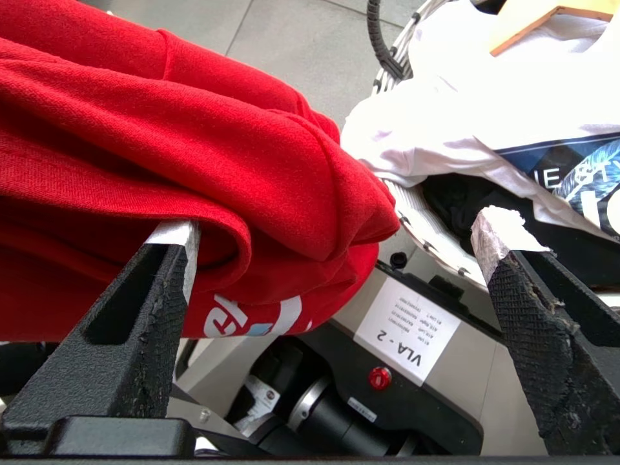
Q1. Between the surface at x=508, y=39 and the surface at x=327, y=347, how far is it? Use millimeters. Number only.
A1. 416

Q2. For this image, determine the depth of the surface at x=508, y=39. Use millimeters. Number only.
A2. 397

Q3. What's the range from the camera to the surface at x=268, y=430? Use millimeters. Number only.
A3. 604

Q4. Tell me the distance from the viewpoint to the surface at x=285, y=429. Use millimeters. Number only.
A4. 612

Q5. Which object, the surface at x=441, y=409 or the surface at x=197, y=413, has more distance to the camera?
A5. surface at x=441, y=409

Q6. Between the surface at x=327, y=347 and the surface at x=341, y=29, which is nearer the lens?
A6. surface at x=327, y=347

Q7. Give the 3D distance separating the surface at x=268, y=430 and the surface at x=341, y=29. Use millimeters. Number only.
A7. 759

